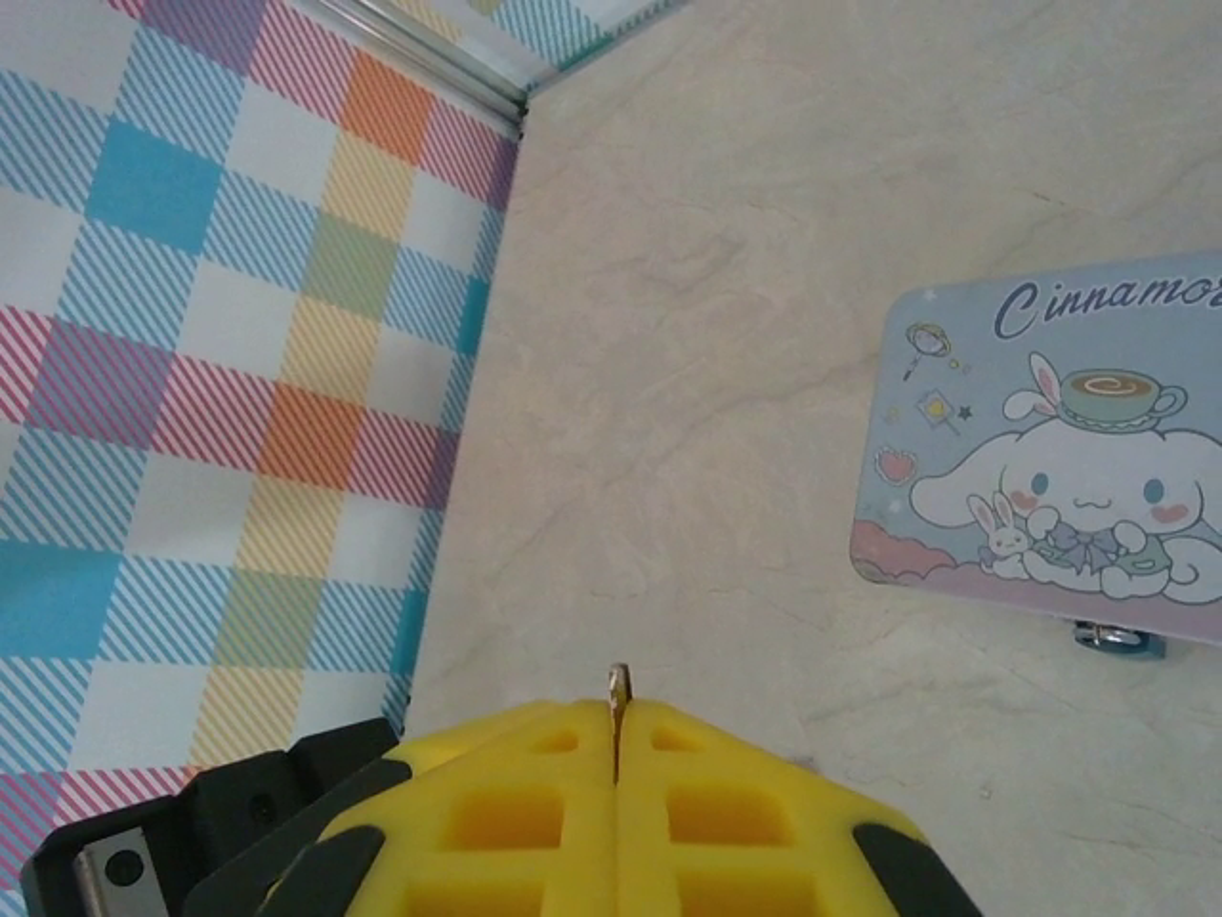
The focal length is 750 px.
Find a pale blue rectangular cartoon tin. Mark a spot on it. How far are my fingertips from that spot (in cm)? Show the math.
Where the fingertips would meet: at (614, 744), depth: about 9.3 cm
Pale blue rectangular cartoon tin: at (1041, 469), depth: about 27.3 cm
Ahead = object depth - fingertip depth = 27.3 - 9.3 = 18.0 cm
Right of the fingertips: about 15.9 cm
Down from the fingertips: about -3.2 cm
Straight-line distance = sqrt(ahead^2 + right^2 + down^2) = sqrt(18.0^2 + 15.9^2 + (-3.2)^2) = 24.2 cm
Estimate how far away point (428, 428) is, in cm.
79.9
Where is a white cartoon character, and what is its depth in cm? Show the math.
Pixel: (1100, 486)
Opposite edges: (1058, 583), (1100, 371)
Apparent size = sqrt((1100 - 1058)^2 + (583 - 371)^2) = 216 px
Actual size: about 7.7 cm
Depth = focal length * actual size / apparent size = 750 * 7.7 / 216 = 26.7 cm
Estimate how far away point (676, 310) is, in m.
0.549
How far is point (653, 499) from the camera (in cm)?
52.3
